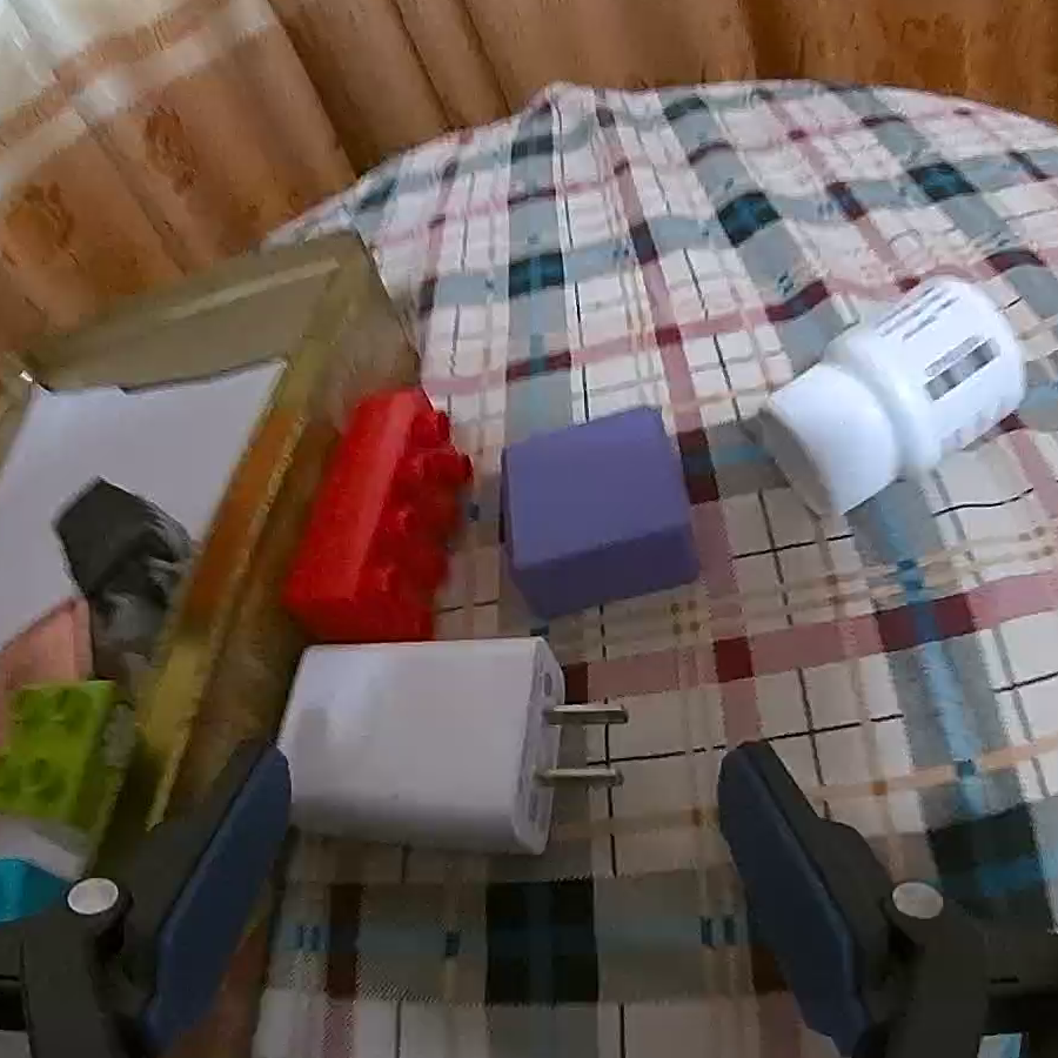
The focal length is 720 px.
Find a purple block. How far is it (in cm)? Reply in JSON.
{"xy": [594, 515], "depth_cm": 14.8}
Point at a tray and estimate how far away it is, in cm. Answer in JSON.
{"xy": [212, 315], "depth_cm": 24.8}
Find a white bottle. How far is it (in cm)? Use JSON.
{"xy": [905, 397], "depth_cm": 12.3}
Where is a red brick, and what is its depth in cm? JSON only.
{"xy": [376, 527], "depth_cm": 15.2}
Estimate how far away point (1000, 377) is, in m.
0.120
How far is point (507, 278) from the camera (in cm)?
24.9
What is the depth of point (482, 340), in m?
0.233
